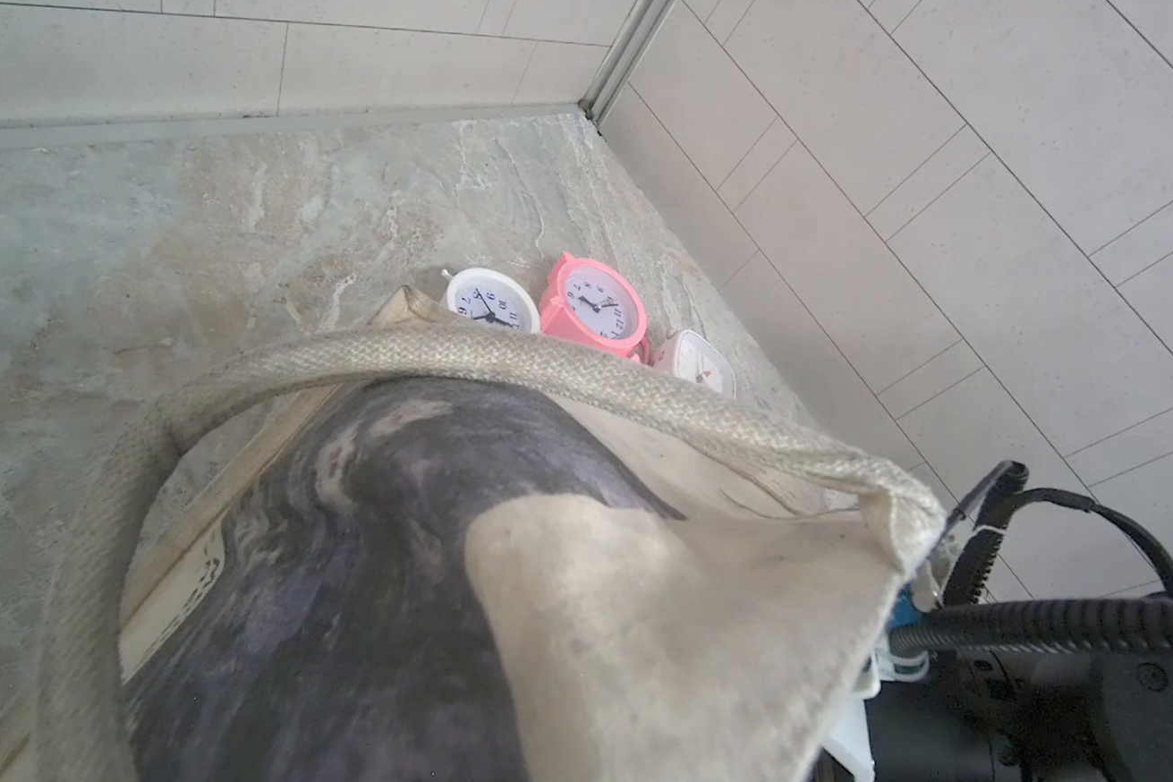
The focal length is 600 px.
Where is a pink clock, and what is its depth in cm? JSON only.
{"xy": [590, 307], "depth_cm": 58.4}
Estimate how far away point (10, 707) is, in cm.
27.5
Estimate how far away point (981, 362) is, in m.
0.674
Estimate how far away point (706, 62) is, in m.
0.753
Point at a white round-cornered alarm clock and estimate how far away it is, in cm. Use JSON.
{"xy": [482, 293], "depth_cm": 55.5}
